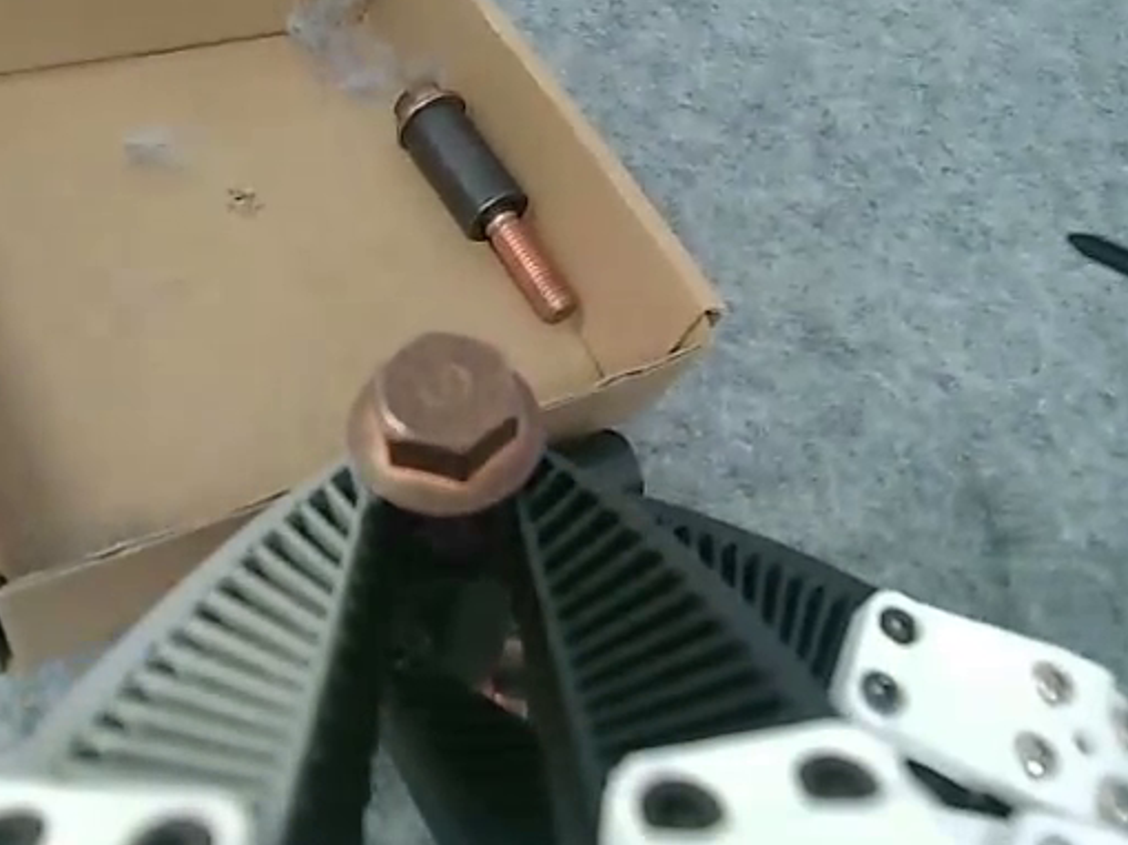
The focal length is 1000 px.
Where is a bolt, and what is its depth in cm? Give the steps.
Pixel: (453, 418)
Edge pixels: (376, 492), (516, 369)
Apparent size = sqrt((516 - 376)**2 + (492 - 369)**2) = 186 px
Physical size ~ 2.1 cm
Distance from the camera = focal length * physical size / apparent size = 1000 * 2.1 / 186 = 11.3 cm
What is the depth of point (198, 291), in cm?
25.1
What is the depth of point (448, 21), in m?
0.301
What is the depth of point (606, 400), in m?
0.224
